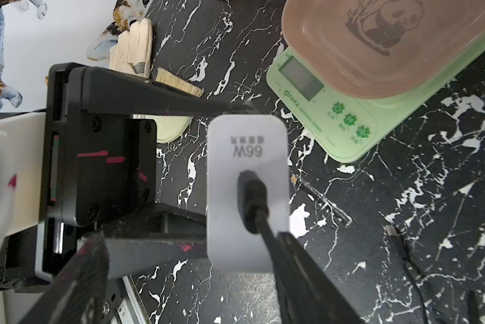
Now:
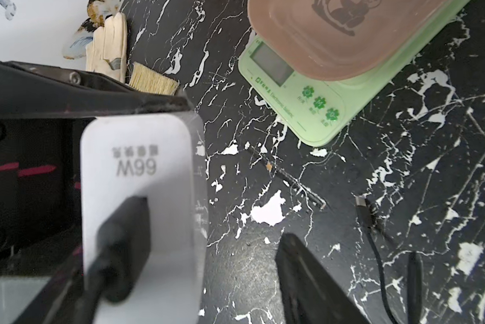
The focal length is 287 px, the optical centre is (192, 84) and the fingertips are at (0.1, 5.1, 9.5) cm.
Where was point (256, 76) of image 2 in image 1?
[284, 89]
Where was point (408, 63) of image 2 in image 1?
[443, 86]
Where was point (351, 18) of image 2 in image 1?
[386, 39]
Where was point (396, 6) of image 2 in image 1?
[434, 30]
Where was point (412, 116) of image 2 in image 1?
[445, 139]
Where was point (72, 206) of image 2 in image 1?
[136, 192]
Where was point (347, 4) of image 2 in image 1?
[382, 24]
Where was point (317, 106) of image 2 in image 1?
[347, 123]
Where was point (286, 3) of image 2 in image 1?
[320, 20]
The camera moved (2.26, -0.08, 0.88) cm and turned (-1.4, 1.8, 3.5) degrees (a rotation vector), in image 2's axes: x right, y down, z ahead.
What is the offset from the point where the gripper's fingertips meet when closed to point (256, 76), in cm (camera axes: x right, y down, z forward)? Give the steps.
In image 1: (284, 89)
Lens distortion: small
Without the rotation = (284, 89) rotated by (1.4, -1.8, -3.5) degrees = (274, 77)
Parallax in x = 274 - 256 = 18 px
Pixels from centre = 274 - 192 = 82 px
Depth = (focal length × move right - pixels from centre × move ahead) / parallax = (287 × 2.26 - 82 × 0.88) / 18 = (648.62 - 72.16) / 18 = 576.46 / 18 = 32.0 cm
Right of the camera = (x - centre x) × depth / focal length = (256 - 192) × 32.0 / 287 = 7.1 cm
Down from the camera = (y - centre y) × depth / focal length = (76 - 84) × 32.0 / 287 = -0.9 cm
Offset = (right, down, depth) - fingertips = (7.1, -0.9, 32.0) - (0.1, 5.1, 9.5) = (7.0, -6.0, 22.5) cm
Between the fingers? no
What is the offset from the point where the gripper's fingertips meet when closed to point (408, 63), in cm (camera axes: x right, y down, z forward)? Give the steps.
In image 1: (443, 86)
Lens distortion: small
Without the rotation = (443, 86) rotated by (1.4, -1.8, -3.5) degrees = (427, 64)
Parallax in x = 427 - 408 = 19 px
Pixels from centre = 427 - 192 = 235 px
Depth = (focal length × move right - pixels from centre × move ahead) / parallax = (287 × 2.26 - 235 × 0.88) / 19 = (648.62 - 206.8) / 19 = 441.82 / 19 = 23.3 cm
Right of the camera ≈ 17.7 cm
Down from the camera ≈ -1.6 cm
Offset = (right, down, depth) - fingertips = (17.7, -1.6, 23.3) - (0.1, 5.1, 9.5) = (17.6, -6.7, 13.8) cm
Between the fingers? no
